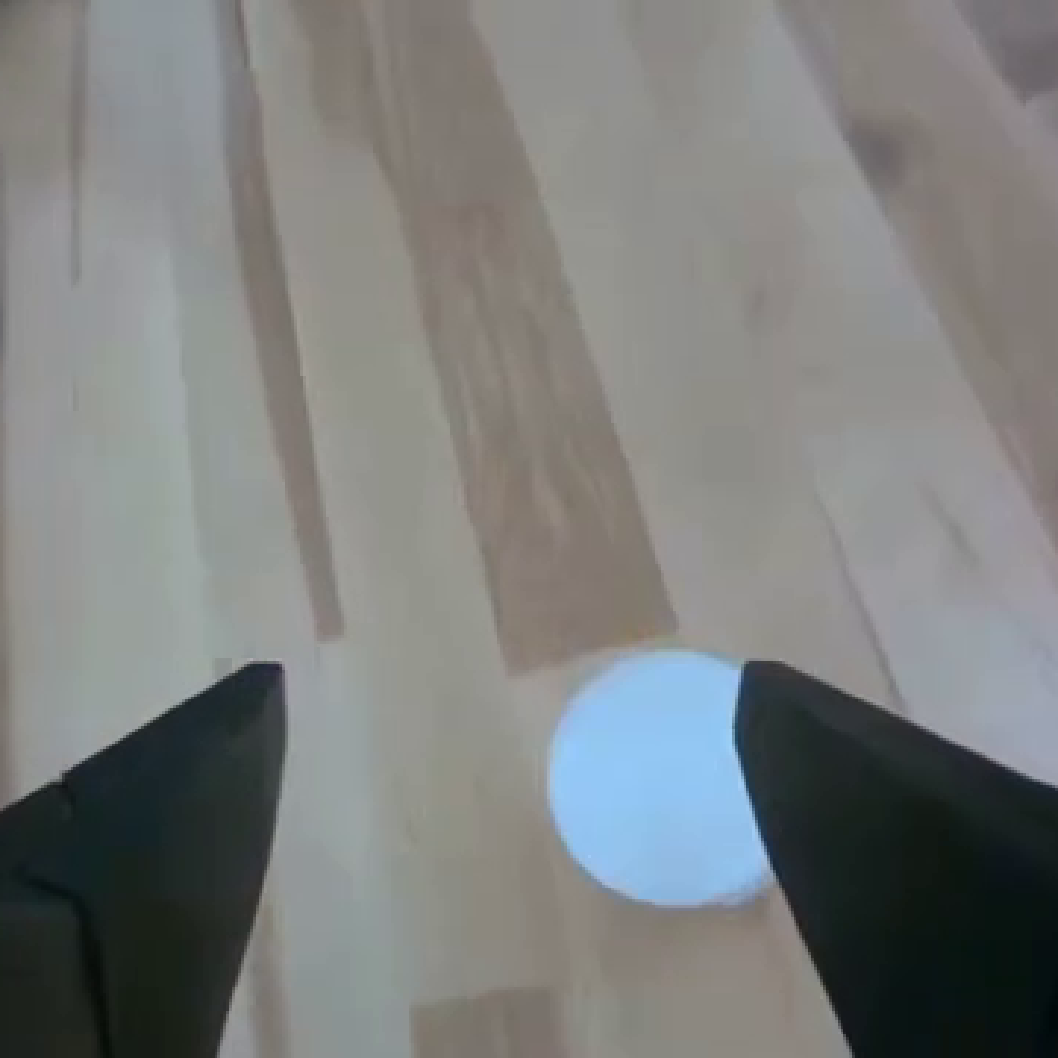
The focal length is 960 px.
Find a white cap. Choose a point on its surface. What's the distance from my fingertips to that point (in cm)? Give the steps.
Where the fingertips would meet: at (517, 698), depth ≈ 10.9 cm
White cap: at (645, 783), depth ≈ 17.0 cm
Forward = object depth - fingertip depth = 17.0 - 10.9 = 6.1 cm
Right of the fingertips ≈ 2.9 cm
Down from the fingertips ≈ 2.6 cm
Straight-line distance = √(forward² + right² + down²) = √(6.1² + 2.9² + 2.6²) = 7.2 cm
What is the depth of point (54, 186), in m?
0.398
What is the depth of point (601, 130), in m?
0.308
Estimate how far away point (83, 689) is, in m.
0.303
